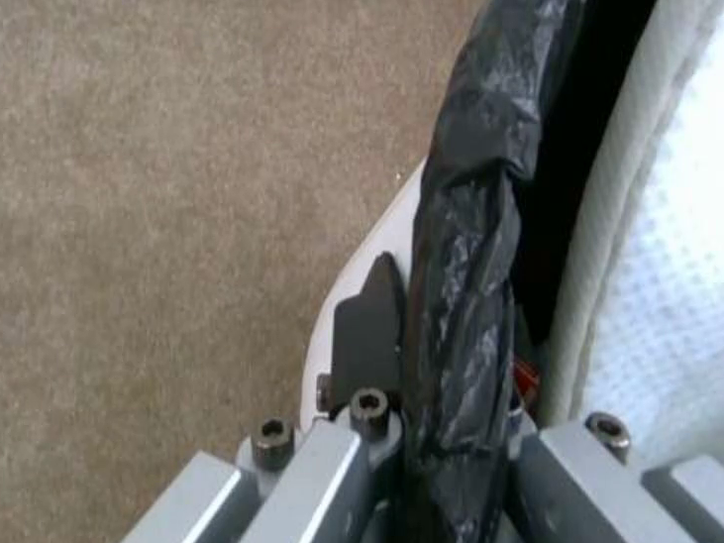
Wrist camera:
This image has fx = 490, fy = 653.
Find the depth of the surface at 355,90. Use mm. 535 mm
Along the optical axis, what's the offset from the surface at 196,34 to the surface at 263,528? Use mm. -457 mm
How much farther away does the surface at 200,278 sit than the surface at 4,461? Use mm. 78 mm
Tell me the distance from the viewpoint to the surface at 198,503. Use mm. 78 mm
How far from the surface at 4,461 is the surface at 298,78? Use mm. 372 mm
